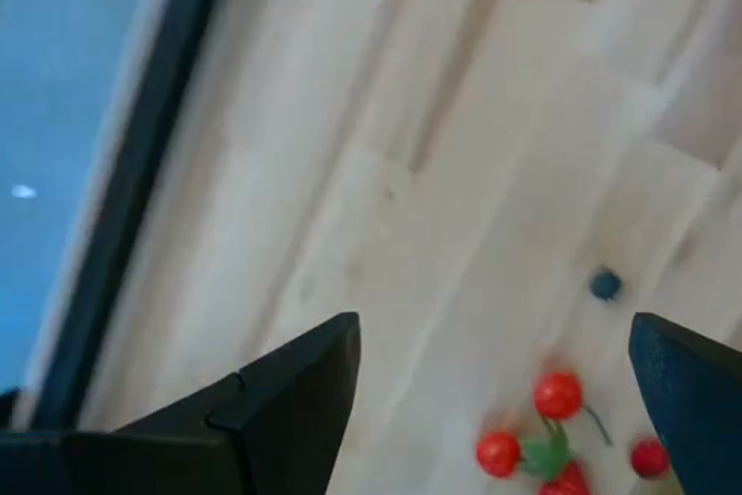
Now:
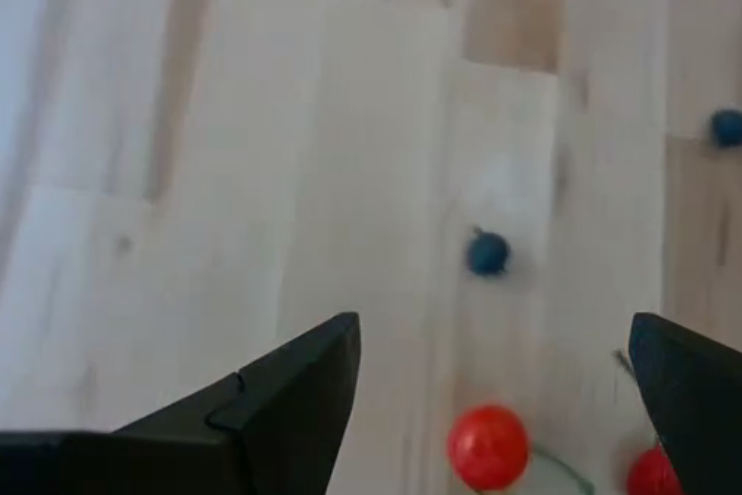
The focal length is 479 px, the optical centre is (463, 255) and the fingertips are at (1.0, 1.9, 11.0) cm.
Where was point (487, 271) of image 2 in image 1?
[600, 296]
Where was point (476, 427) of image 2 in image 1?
[554, 386]
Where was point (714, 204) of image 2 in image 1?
out of view
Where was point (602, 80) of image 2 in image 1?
out of view
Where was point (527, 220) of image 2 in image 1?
[644, 270]
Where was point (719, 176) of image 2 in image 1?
out of view
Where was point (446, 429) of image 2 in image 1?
[536, 379]
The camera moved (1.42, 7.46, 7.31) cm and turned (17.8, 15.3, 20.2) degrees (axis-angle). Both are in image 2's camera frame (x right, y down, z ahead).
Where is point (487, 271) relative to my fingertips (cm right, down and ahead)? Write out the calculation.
Same point in image 1: (600, 296)
Lens distortion: small
With the camera's turn undone = (600, 296) rotated by (-17.8, -15.3, -20.2) degrees = (507, 417)
Shift in y = 417 - 271 = 146 px
Pixels from centre = 417 - 255 = 162 px
Depth = (focal length · move down - pixels from centre · move ahead) / shift = (479 · 7.46 - 162 · 7.31) / 146 = (3573.34 - 1184.22) / 146 = 2389.12 / 146 = 16.4 cm
Right of the camera = (x - centre x) · depth / focal length = (487 - 463) · 16.4 / 479 = 0.8 cm
Down from the camera = (y - centre y) · depth / focal length = (271 - 255) · 16.4 / 479 = 0.5 cm
Offset = (right, down, depth) - fingertips = (0.8, 0.5, 16.4) - (1.0, 1.9, 11.0) = (-0.2, -1.4, 5.4) cm
If I closed now, would that point be between the fingertips? no
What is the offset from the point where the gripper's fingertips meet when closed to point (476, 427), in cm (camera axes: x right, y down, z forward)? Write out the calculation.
Same point in image 1: (554, 386)
Lens distortion: small
With the camera's turn undone = (554, 386) rotated by (-17.8, -15.3, -20.2) degrees = (502, 534)
Shift in y = 534 - 427 = 107 px
Pixels from centre = 534 - 255 = 279 px
Depth = (focal length · move down - pixels from centre · move ahead) / shift = (479 · 7.46 - 279 · 7.31) / 107 = (3573.34 - 2039.49) / 107 = 1533.85 / 107 = 14.3 cm
Right of the camera = (x - centre x) · depth / focal length = (476 - 463) · 14.3 / 479 = 0.4 cm
Down from the camera = (y - centre y) · depth / focal length = (427 - 255) · 14.3 / 479 = 5.1 cm
Offset = (right, down, depth) - fingertips = (0.4, 5.1, 14.3) - (1.0, 1.9, 11.0) = (-0.6, 3.2, 3.3) cm
If I closed now, would that point be between the fingertips? no
